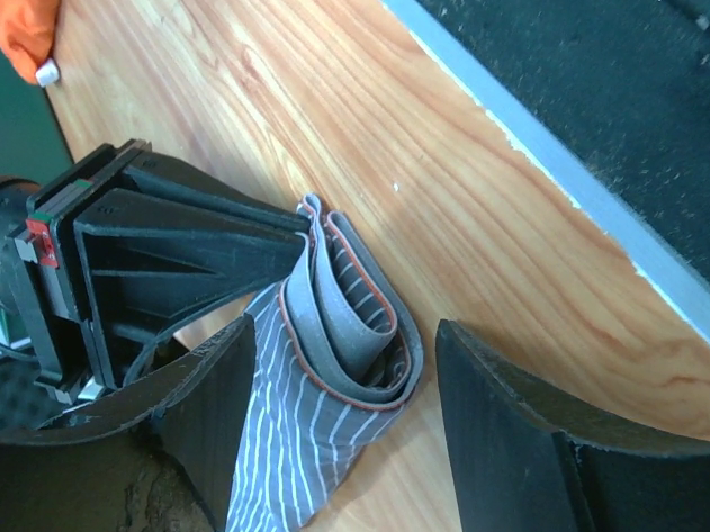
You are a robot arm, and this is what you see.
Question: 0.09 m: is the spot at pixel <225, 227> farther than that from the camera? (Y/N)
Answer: Y

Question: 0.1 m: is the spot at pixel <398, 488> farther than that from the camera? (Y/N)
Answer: Y

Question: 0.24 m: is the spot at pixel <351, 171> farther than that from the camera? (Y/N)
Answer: N

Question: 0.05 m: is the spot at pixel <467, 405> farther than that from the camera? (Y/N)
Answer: Y

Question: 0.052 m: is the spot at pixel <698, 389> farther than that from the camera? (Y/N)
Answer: Y

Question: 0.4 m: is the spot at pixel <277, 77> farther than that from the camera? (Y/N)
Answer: N

